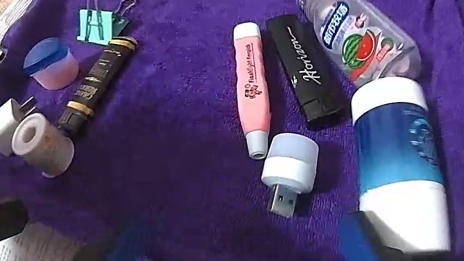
[request] What's the actual width across the USB light at (x=286, y=163)? Tell me briefly.
[reply] Edge to edge, the USB light at (x=286, y=163) spans 23 mm.
[request] Is the pink pen at (x=252, y=84) nearer the camera than the USB light at (x=286, y=163), or is it the reverse? Use a full sentence.
[reply] When the pink pen at (x=252, y=84) and the USB light at (x=286, y=163) are compared by distance to the camera, the closer is the USB light.
[request] I want the one farther from the camera, the blue-white bottle at (x=400, y=160) or the black lighter at (x=305, y=70). Use a full sentence.
[reply] Of the blue-white bottle at (x=400, y=160) and the black lighter at (x=305, y=70), the one sitting further away is the black lighter.
[request] So how long's the USB light at (x=286, y=163)? Use a full sentence.
[reply] The actual length of the USB light at (x=286, y=163) is close to 35 mm.
